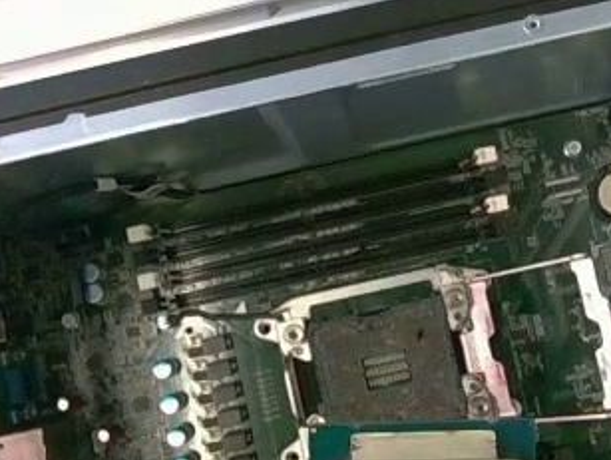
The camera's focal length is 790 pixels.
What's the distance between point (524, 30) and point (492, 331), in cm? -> approximately 16.0 cm
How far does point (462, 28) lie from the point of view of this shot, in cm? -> approximately 19.2 cm
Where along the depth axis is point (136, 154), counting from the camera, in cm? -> approximately 28.0 cm
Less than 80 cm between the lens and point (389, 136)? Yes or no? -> yes
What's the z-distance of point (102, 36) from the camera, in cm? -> approximately 38.0 cm
